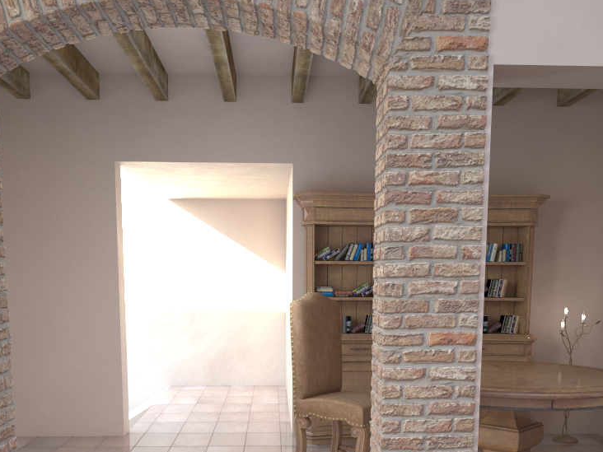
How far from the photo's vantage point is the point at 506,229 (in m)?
6.26

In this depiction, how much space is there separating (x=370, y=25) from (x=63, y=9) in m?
1.26

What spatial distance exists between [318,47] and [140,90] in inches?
116

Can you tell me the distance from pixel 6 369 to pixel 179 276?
5562 mm

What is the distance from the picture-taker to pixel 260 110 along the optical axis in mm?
6289

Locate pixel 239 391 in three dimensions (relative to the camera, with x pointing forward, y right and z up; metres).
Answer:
(8.53, -0.73, -1.90)

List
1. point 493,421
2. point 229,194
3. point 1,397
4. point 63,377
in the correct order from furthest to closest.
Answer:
point 229,194
point 63,377
point 493,421
point 1,397

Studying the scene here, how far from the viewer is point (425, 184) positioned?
3.35 m

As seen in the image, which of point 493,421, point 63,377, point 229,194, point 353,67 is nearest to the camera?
point 353,67

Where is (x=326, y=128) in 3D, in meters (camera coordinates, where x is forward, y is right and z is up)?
(6.30, 0.20, 0.76)

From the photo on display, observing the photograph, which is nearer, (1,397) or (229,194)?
(1,397)

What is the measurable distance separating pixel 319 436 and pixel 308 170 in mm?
2156

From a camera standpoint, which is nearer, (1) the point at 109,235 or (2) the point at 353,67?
(2) the point at 353,67

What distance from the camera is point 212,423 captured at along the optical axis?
6.61 metres

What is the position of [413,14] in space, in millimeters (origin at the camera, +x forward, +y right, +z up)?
(3391, 467, 858)

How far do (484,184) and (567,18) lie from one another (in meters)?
0.76

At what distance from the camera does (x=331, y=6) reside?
3.38m

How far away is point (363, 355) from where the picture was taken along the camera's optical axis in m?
5.93

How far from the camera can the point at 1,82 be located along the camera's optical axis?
225 inches

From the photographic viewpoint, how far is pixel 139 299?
905cm

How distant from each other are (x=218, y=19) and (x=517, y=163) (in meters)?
3.50

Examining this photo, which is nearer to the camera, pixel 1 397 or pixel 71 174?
pixel 1 397

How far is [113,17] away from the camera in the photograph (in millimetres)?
3531
